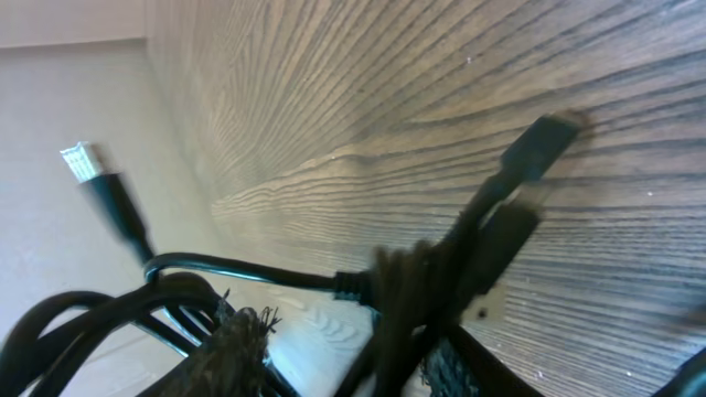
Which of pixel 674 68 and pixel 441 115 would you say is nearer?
pixel 674 68

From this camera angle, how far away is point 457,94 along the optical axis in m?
0.153

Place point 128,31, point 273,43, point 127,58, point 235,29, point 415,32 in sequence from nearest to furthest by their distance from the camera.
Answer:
point 415,32, point 273,43, point 235,29, point 128,31, point 127,58

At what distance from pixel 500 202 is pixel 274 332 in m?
0.684

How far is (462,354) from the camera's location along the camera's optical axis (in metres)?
0.069

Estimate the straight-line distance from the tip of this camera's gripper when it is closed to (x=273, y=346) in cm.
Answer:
80.5

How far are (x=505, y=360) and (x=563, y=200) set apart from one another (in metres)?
0.101

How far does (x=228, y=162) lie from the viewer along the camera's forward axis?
530 mm

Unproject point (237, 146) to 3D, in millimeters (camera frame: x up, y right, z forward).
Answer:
(65, -145, 459)

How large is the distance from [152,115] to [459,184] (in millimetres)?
845

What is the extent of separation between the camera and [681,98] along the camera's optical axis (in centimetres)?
9.4

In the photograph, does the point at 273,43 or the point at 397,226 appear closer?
the point at 397,226

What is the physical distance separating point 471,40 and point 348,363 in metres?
0.367

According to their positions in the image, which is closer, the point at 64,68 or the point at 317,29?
the point at 317,29

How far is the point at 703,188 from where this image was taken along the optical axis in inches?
3.82

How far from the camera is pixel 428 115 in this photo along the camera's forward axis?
170 millimetres

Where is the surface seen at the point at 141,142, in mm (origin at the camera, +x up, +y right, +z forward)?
(123, -473, 806)

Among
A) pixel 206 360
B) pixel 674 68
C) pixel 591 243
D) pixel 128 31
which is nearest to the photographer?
pixel 206 360

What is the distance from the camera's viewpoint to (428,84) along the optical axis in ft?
0.535

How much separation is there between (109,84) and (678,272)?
0.961 m

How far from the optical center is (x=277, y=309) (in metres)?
0.620

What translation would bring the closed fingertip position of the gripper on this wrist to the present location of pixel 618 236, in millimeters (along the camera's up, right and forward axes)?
(22, 90, 24)

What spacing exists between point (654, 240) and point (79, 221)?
2.979ft

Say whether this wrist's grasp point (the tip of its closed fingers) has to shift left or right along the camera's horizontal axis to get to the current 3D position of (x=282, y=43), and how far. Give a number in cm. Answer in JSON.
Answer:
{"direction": "left", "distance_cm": 4.9}

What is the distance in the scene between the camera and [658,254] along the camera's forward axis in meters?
0.111

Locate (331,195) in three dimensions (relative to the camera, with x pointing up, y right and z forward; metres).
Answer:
(0.001, -0.015, 0.286)

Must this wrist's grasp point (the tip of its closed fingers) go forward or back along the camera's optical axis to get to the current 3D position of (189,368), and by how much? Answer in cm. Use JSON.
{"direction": "back", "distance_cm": 3.3}
